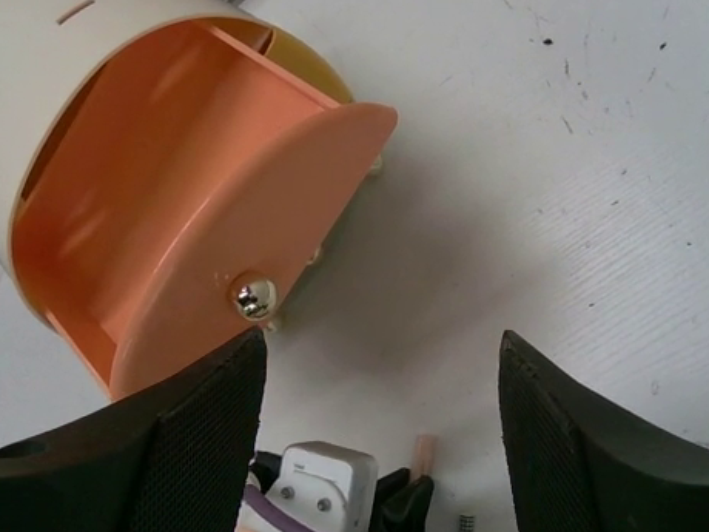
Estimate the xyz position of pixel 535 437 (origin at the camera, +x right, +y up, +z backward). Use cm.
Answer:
(3.2, -3.1, -10.5)

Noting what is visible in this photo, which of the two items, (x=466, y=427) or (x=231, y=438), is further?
(x=466, y=427)

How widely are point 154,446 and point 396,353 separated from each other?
38.2cm

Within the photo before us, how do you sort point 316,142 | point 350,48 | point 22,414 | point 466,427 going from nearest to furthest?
point 316,142
point 466,427
point 350,48
point 22,414

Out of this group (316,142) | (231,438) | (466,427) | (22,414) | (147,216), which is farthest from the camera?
(22,414)

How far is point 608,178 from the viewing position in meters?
0.40

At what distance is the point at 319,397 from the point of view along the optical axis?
1.612 feet

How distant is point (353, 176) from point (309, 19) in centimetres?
34.1

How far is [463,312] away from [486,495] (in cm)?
12.9

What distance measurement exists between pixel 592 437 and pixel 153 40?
13.75 inches

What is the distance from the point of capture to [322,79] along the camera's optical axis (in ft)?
1.22

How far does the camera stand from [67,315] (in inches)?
14.07

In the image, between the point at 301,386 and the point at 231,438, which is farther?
the point at 301,386

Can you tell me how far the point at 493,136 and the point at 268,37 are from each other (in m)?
0.19

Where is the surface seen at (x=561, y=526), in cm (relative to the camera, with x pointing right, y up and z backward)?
(3.1, -3.9, -8.7)

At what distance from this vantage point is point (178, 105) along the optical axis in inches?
14.38

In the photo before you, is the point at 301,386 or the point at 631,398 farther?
the point at 301,386

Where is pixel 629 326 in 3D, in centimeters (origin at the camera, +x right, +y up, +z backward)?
(17.8, -3.9, -37.5)

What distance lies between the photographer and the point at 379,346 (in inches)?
18.51

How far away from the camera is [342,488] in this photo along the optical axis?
10.68 inches

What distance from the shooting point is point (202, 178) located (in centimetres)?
34.8

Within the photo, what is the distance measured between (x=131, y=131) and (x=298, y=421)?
257 millimetres

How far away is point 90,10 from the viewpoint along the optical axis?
33.1 centimetres
